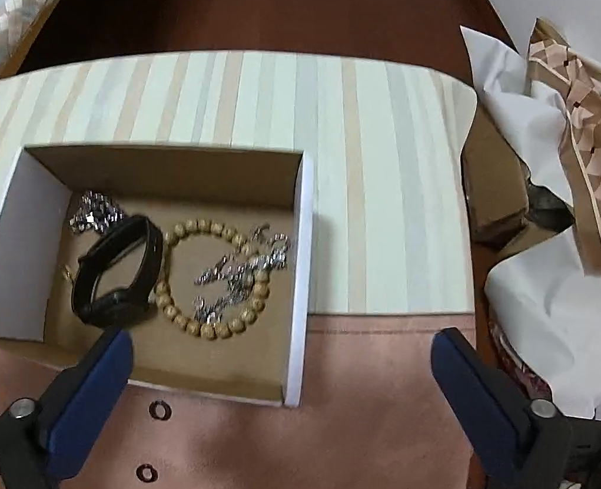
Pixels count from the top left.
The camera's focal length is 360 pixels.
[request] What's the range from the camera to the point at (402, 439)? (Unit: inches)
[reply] approx. 8.0 inches
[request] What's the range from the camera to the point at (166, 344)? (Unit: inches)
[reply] approx. 8.3 inches
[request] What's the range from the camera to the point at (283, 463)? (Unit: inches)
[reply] approx. 7.7 inches
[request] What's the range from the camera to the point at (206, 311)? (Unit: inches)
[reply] approx. 8.6 inches
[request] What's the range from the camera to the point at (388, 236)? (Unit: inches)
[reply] approx. 9.5 inches
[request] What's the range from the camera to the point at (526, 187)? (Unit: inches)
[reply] approx. 21.1 inches
